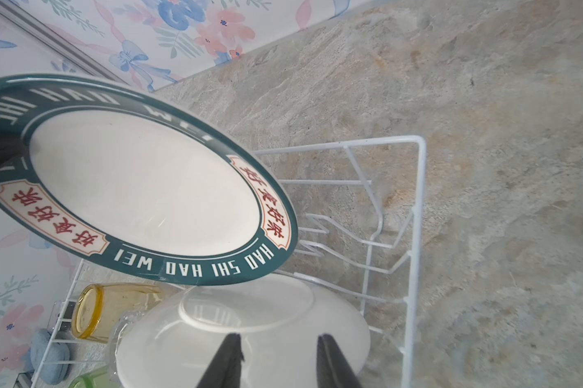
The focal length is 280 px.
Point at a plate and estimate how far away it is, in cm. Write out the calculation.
Position in the image: (281, 310)
Endpoints: (118, 372), (368, 331)
Span in pixels = √((368 - 118)² + (372 - 331)²) = 253 px
Physical span ≈ 17.5 cm
Distance from the camera = focal length · physical span / span in pixels = 280 · 17.5 / 253 = 19.4 cm
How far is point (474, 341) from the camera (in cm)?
22.3
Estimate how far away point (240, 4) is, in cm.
50.3
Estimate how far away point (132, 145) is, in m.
0.16
